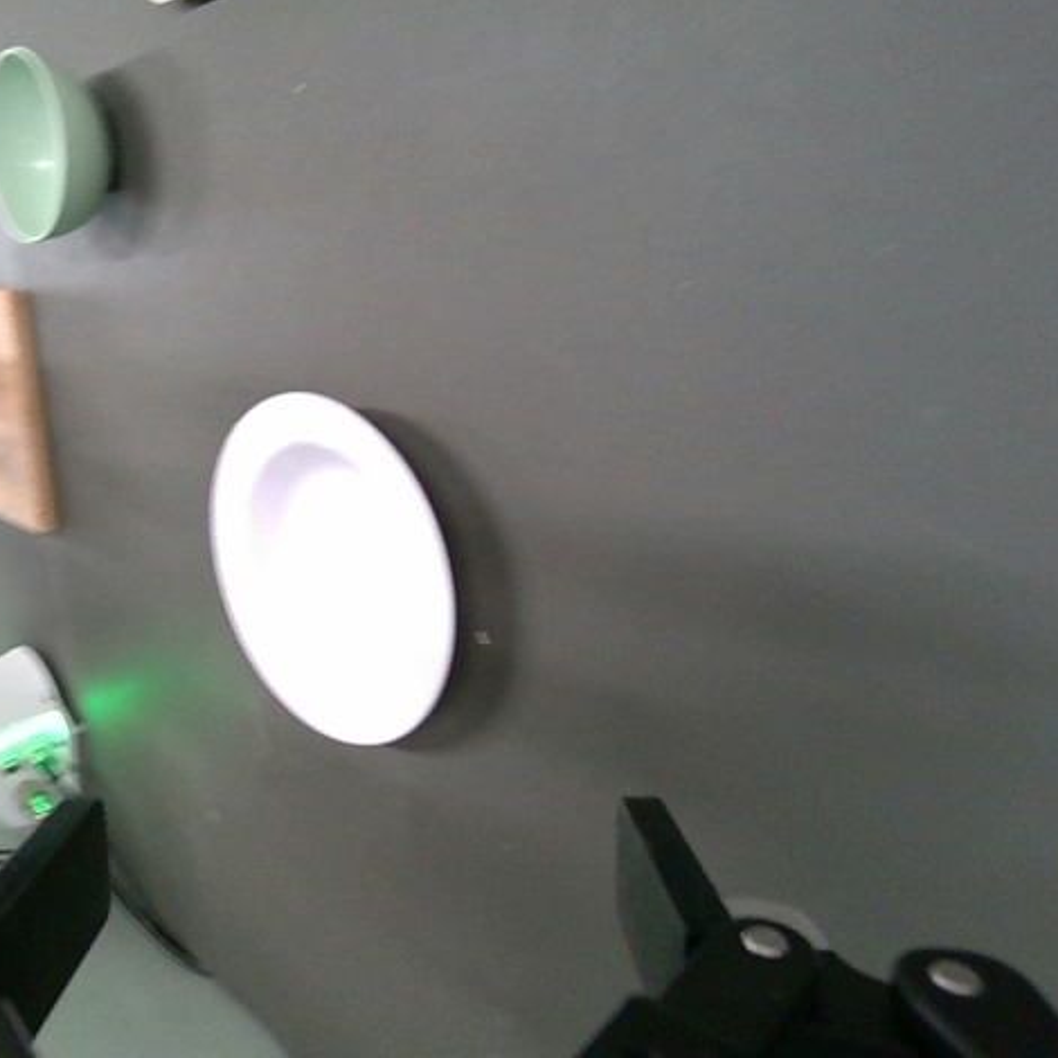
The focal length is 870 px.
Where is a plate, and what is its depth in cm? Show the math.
Position in the image: (329, 550)
Endpoints: (265, 402), (399, 737)
Apparent span = √((399 - 265)² + (737 - 402)²) = 361 px
True span ≈ 21.6 cm
Depth = focal length · true span / apparent span = 870 · 21.6 / 361 = 52.1 cm
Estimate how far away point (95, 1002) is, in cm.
83.0
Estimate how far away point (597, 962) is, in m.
0.483
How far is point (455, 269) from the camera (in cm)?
44.9
